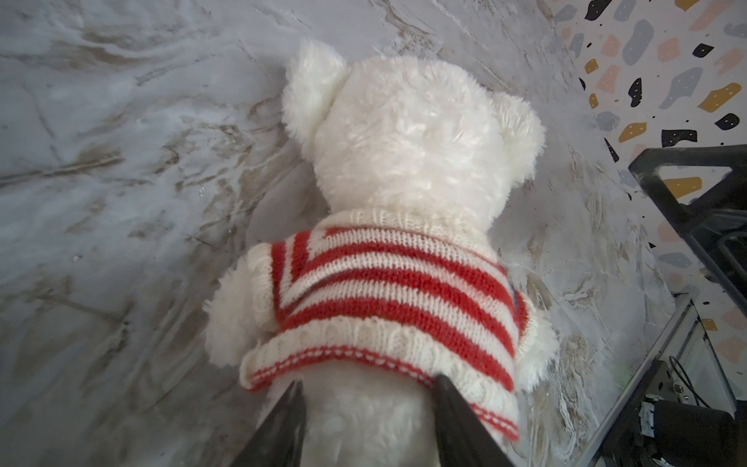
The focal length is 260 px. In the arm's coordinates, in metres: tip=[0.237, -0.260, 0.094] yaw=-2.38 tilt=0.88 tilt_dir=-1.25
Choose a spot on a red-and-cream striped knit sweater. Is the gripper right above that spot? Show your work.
Red-and-cream striped knit sweater: pixel (385, 297)
Spot straight below the gripper: (366, 398)
Error right in the image ≈ 0.001 m
Error up in the image ≈ 0.031 m
Image right, in the arm's axes = (cos(yaw), sin(yaw)) = (cos(-2.38), sin(-2.38)) = (-0.724, -0.690)
Image up, in the arm's axes = (-sin(yaw), cos(yaw)) = (0.690, -0.724)
Move = error right × image right + error up × image up = 0.001 × (-0.724, -0.690) + 0.031 × (0.690, -0.724) = (0.021, -0.023) m
New position = tip + move = (0.237, -0.260) + (0.021, -0.023) = (0.258, -0.283) m
Length of the move = √(0.021² + (-0.023)²) = 0.031 m
Lined up (within 0.02 m)? 0.031 ≥ 0.02, so no
